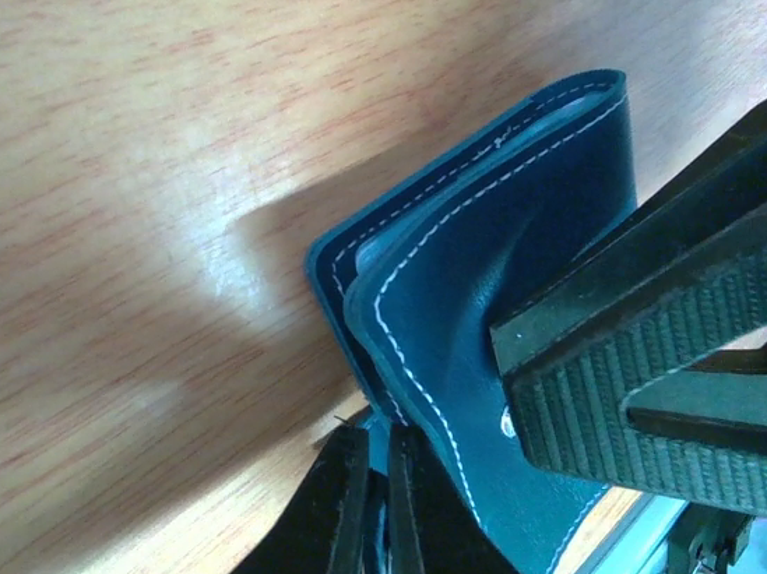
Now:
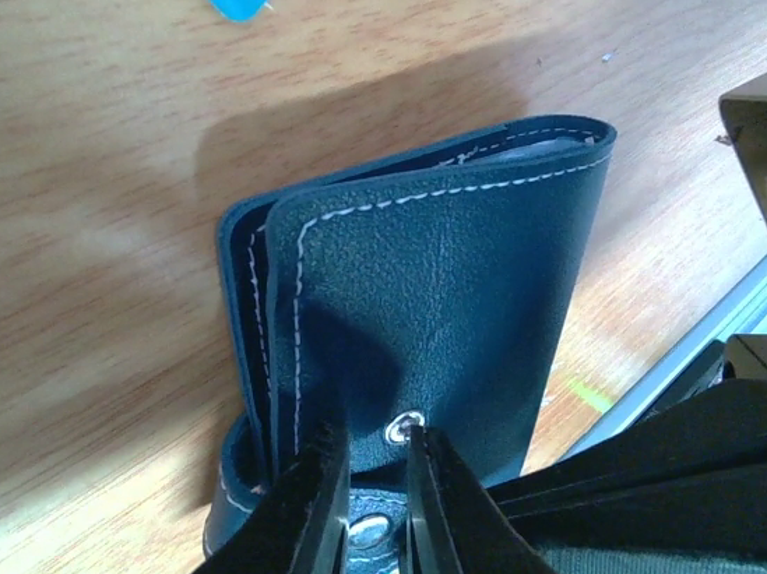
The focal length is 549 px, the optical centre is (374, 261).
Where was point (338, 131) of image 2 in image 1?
[485, 28]
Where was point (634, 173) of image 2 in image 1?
[728, 102]
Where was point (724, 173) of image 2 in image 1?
out of view
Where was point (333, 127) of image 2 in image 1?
[481, 24]
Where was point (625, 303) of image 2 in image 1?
hidden
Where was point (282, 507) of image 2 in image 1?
on the gripper
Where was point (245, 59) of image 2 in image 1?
out of view
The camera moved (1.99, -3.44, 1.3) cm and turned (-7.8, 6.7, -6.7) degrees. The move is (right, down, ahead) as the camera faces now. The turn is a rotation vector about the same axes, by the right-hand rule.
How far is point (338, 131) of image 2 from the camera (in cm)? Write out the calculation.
In image 1: (485, 28)
Lens distortion: small
With the camera's turn undone = (485, 28) rotated by (7.8, -6.7, 6.7) degrees = (457, -48)
Disparity in y = -48 - 131 = -179 px
Pixels from centre = -48 - 261 = -309 px
Depth = (focal length * move down - pixels from centre * move ahead) / disparity = (549 * (-3.44) - (-309) * 1.3) / (-179) = (-1888.56 - (-401.7)) / (-179) = -1486.86 / (-179) = 8.3 cm
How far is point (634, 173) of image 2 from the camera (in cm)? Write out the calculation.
In image 1: (728, 102)
Lens distortion: small
With the camera's turn undone = (728, 102) rotated by (7.8, -6.7, 6.7) degrees = (675, 70)
Disparity in y = 70 - 173 = -103 px
Pixels from centre = 70 - 261 = -191 px
Depth = (focal length * move down - pixels from centre * move ahead) / disparity = (549 * (-3.44) - (-191) * 1.3) / (-103) = (-1888.56 - (-248.3)) / (-103) = -1640.26 / (-103) = 15.9 cm
